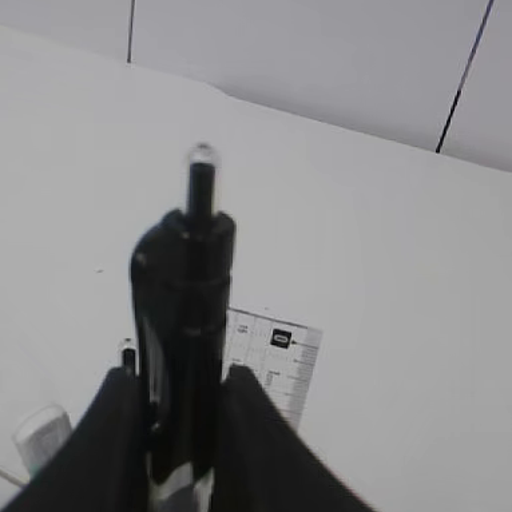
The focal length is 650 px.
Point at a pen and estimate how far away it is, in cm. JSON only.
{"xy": [183, 257], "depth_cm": 9.7}
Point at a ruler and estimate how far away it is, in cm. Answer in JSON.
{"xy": [278, 348], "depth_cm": 17.8}
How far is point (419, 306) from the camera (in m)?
0.460
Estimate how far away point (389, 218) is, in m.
0.568
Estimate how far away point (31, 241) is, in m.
0.479
